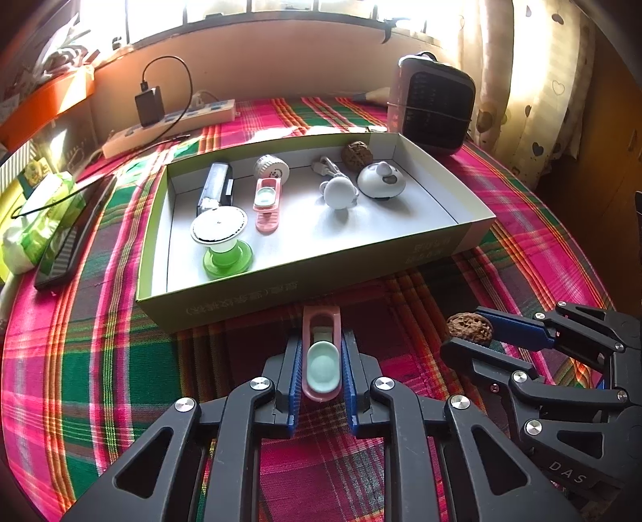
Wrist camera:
The estimated depth of the black charger at [150, 107] from the camera is 26.6 cm.
Relative to the camera, the grey fan heater at [433, 108] sits at a depth of 23.0 cm.
The green box at [304, 291] is at a depth of 13.3 cm.
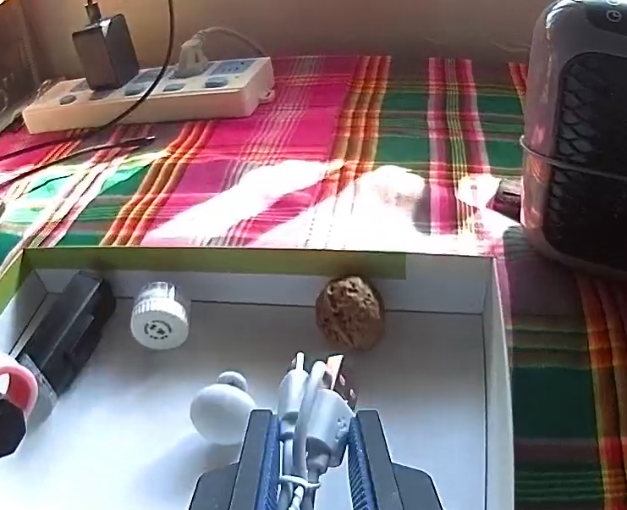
The estimated depth of pixel [598, 440] from the camera is 17.2 cm.
Relative to the camera, the power strip at [151, 91] sits at a depth of 41.1 cm.
Pixel [210, 308] is at a depth of 24.7 cm.
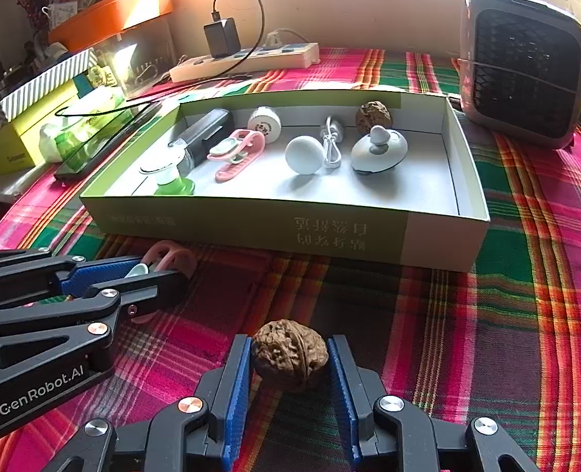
The estimated depth of pixel [388, 192] from the camera is 18.8 cm.
Relative to the camera, pixel [310, 457] sits at a depth of 9.5 cm.
The clip at [173, 254] is at a depth of 15.2 cm.
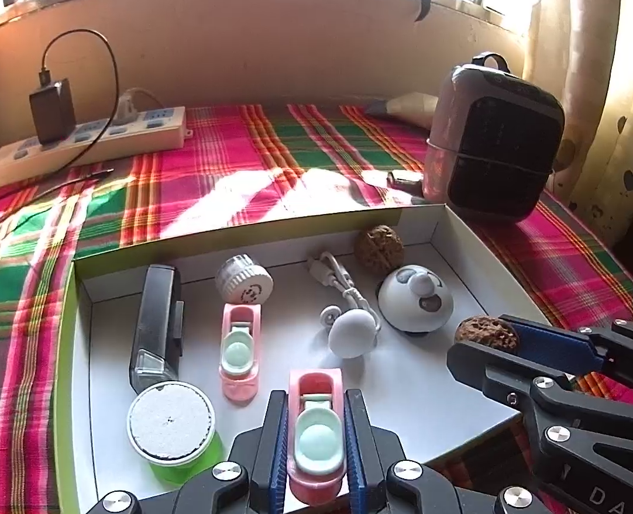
The estimated depth of the white dome at [412, 306] from the camera is 19.0 cm.
Relative to the camera, the green-based round jar at [172, 431] sits at a depth of 10.7 cm.
The white knob at [351, 335] is at a depth of 16.7 cm.
